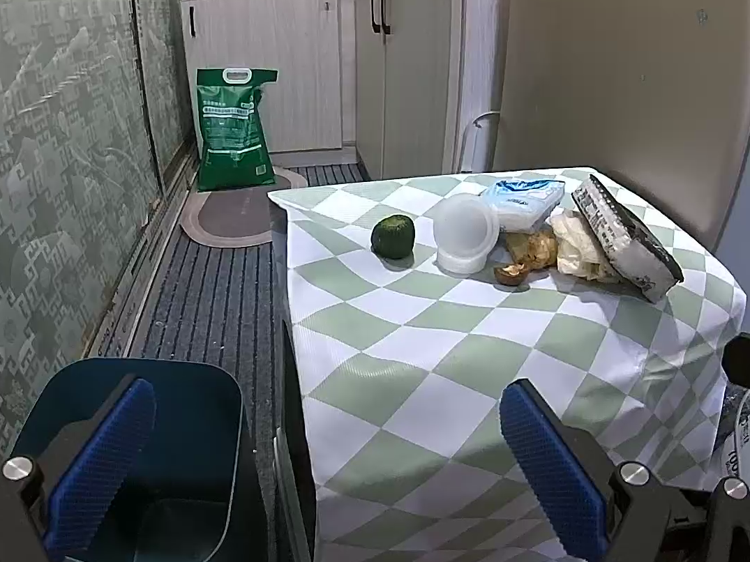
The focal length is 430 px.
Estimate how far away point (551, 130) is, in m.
0.462
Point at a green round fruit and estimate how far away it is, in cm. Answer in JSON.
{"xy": [395, 234], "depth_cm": 25.0}
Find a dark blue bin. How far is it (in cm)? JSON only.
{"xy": [178, 540], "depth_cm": 46.7}
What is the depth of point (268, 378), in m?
0.748
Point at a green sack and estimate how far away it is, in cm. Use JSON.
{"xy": [228, 96], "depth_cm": 133.4}
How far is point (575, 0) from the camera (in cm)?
34.6
